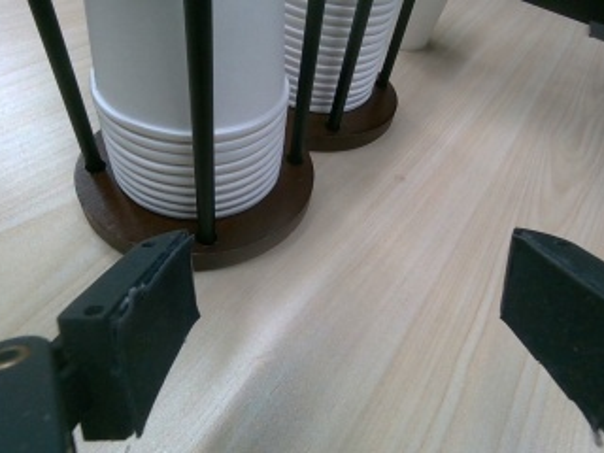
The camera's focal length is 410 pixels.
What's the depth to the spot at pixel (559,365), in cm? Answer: 7.4 centimeters or so.
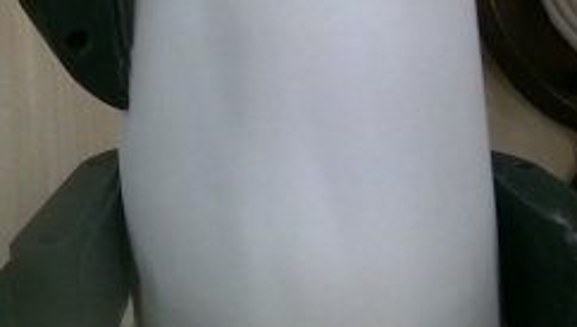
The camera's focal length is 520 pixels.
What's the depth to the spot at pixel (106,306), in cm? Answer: 6.6 centimeters or so.
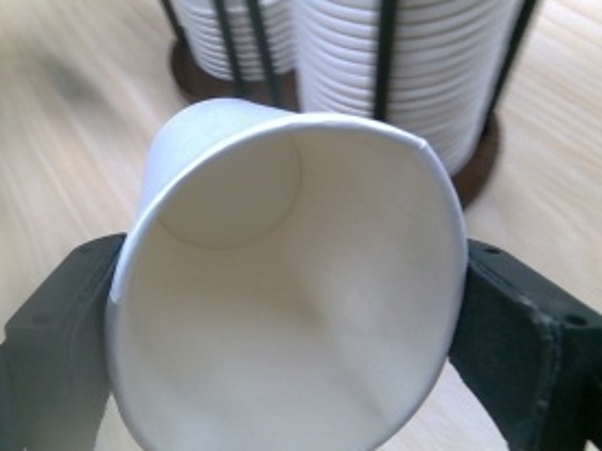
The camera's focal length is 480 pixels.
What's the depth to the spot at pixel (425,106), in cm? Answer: 17.0 centimeters or so.
